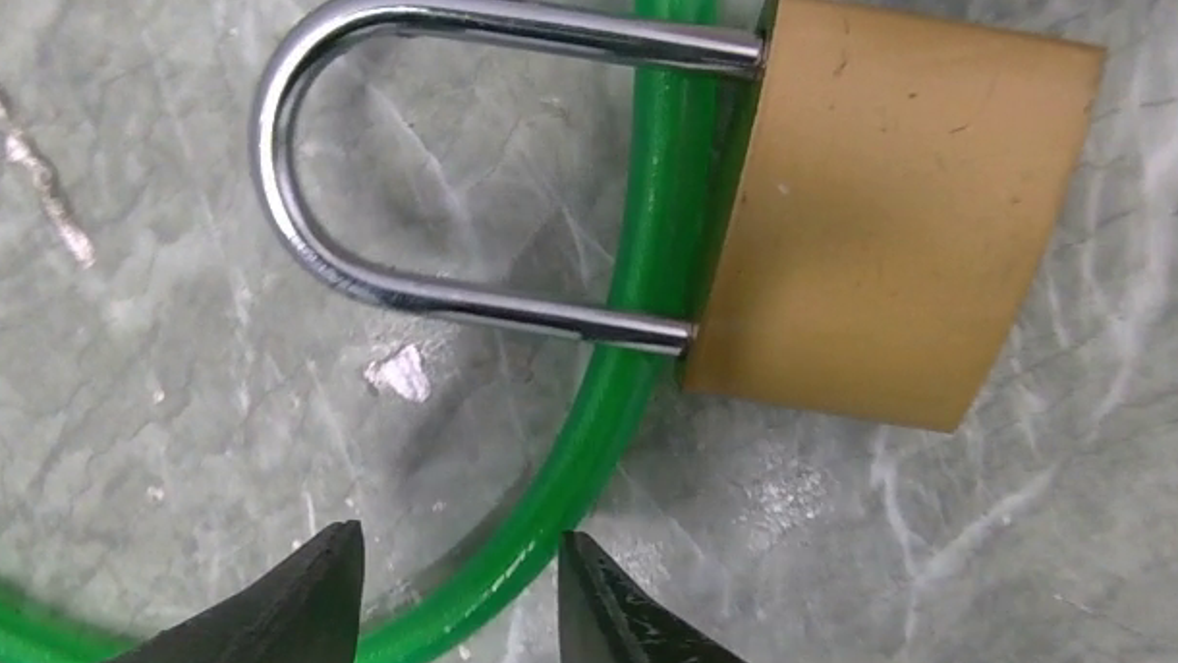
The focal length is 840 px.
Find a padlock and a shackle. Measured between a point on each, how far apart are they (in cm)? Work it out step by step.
Padlock: at (908, 126), depth: about 11.0 cm
Shackle: at (362, 14), depth: about 11.4 cm
Difference across the image: about 7.5 cm
Depth difference = 11.4 - 11.0 = 0.4 cm
Distance = sqrt(difference across the image^2 + depth difference^2) = sqrt(7.5^2 + 0.4^2) = 7.5 cm
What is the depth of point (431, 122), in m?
0.14
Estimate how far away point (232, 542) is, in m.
0.18
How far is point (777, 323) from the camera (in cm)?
12.3
